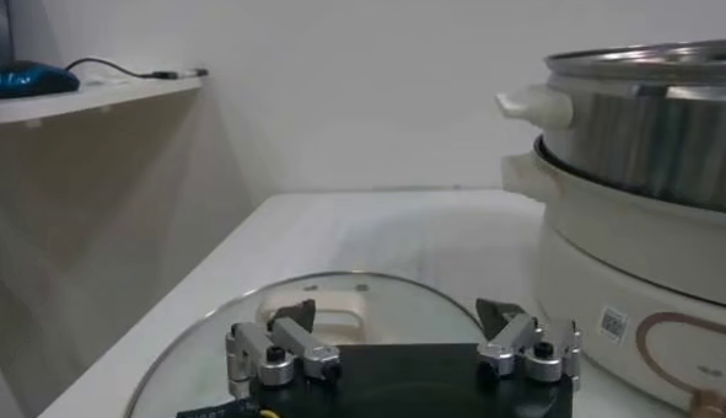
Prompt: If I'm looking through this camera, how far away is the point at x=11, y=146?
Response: It's about 75.3 cm away.

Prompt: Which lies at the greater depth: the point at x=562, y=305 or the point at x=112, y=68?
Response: The point at x=112, y=68, I'd say.

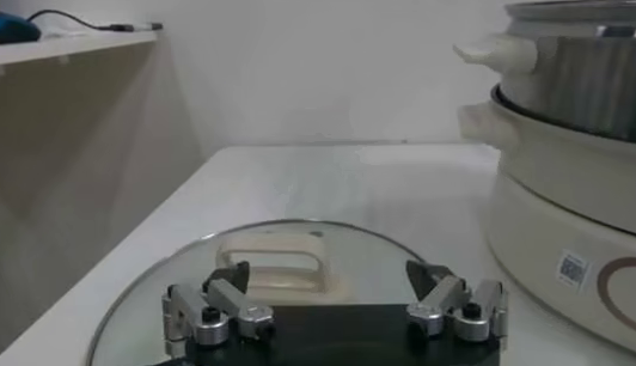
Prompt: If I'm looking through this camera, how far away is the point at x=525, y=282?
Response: It's about 31.5 cm away.

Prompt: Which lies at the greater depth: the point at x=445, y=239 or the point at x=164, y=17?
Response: The point at x=164, y=17, I'd say.

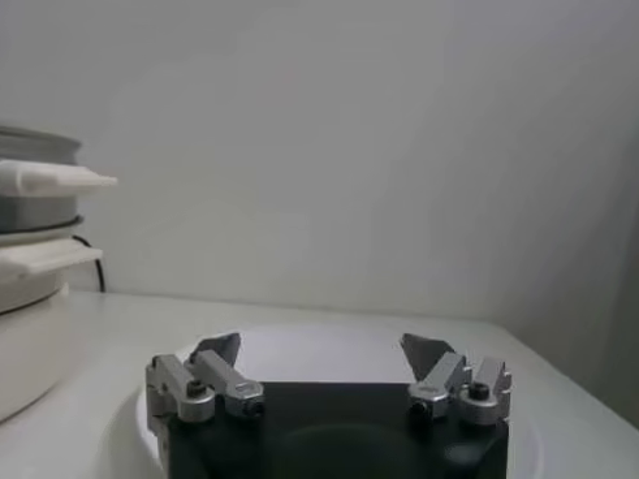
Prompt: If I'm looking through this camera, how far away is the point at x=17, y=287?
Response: It's about 30.0 cm away.

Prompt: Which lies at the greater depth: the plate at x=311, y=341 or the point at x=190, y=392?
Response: The plate at x=311, y=341, I'd say.

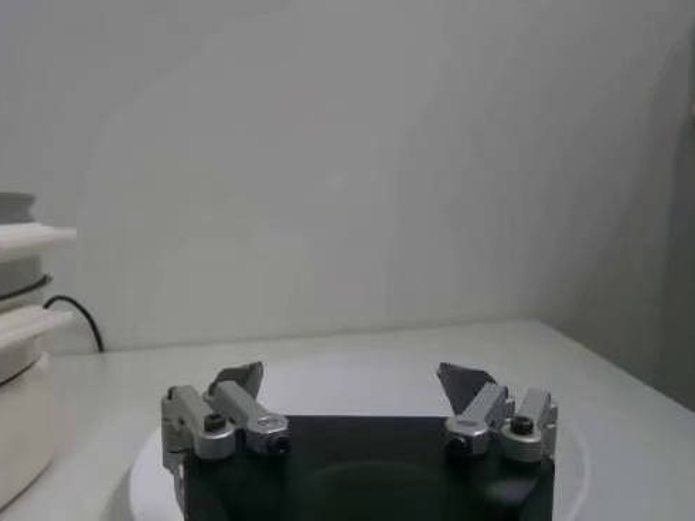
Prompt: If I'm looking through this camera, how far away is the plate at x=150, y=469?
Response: It's about 30.9 cm away.

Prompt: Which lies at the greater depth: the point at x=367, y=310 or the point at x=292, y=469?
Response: The point at x=367, y=310, I'd say.

